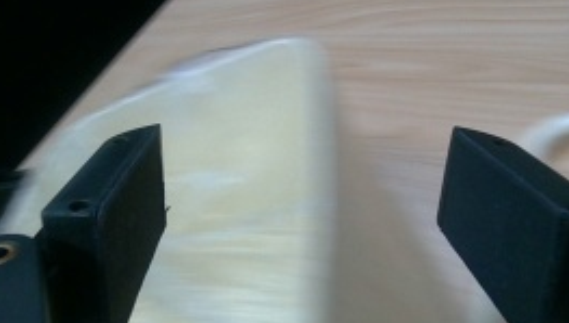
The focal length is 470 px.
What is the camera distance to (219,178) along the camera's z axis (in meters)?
0.393

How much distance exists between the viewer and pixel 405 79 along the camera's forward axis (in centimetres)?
36.2

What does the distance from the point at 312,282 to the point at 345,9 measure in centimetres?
28.4

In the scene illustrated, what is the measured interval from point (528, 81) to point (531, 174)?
25.8 centimetres

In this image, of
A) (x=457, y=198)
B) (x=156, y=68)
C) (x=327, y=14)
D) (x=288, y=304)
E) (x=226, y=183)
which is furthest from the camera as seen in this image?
(x=156, y=68)

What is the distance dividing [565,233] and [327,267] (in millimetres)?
228

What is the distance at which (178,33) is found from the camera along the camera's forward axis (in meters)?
0.623

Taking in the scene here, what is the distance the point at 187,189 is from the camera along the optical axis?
404mm

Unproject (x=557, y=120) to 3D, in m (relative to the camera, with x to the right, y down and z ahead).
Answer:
(0.159, -0.024, 0.282)

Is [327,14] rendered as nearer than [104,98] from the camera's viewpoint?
Yes

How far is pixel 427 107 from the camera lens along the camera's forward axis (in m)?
0.335

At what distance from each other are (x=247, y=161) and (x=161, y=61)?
0.273m

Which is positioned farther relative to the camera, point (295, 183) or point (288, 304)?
point (295, 183)

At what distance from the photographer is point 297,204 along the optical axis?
0.336m

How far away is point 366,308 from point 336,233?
0.180 feet

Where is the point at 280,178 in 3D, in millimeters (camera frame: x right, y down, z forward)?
(-4, 13, 359)

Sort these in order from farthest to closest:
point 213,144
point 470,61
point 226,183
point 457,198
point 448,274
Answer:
1. point 213,144
2. point 226,183
3. point 470,61
4. point 448,274
5. point 457,198

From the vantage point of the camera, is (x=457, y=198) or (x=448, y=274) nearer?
(x=457, y=198)

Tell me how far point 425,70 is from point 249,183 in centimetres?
15.9

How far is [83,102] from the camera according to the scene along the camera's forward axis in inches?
24.99

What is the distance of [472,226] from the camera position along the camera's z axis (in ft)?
0.316

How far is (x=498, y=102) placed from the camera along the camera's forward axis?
31.0cm

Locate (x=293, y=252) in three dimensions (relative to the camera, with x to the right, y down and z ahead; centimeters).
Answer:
(0.5, 5.9, 31.2)
